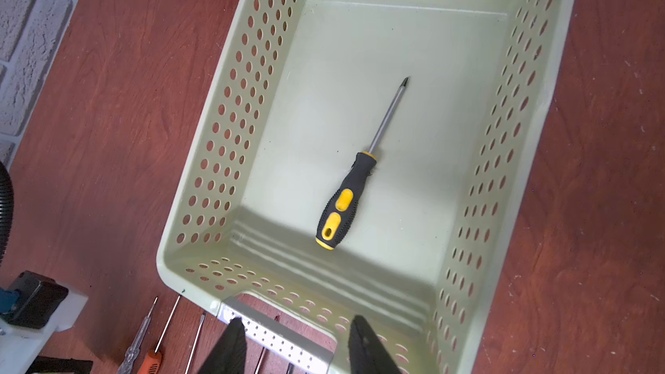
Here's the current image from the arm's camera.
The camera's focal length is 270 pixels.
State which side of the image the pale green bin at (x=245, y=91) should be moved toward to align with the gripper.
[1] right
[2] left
1
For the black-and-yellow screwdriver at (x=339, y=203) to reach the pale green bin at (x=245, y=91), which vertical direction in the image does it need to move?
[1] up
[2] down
1
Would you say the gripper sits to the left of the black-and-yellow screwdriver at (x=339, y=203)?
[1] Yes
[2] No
1
